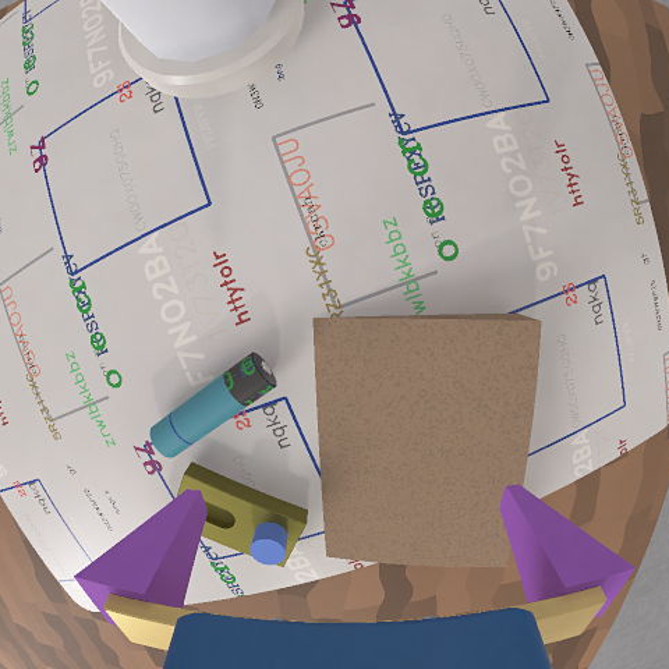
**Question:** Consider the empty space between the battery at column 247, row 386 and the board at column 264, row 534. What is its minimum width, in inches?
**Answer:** 0.3

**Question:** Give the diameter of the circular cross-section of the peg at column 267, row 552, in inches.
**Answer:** 0.7

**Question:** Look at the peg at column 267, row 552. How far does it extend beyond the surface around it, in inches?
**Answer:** 0.5

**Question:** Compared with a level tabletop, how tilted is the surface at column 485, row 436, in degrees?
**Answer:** 15

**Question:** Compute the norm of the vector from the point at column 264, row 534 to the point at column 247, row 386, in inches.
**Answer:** 2.9

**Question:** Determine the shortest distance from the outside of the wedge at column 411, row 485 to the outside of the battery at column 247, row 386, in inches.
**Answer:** 0.7

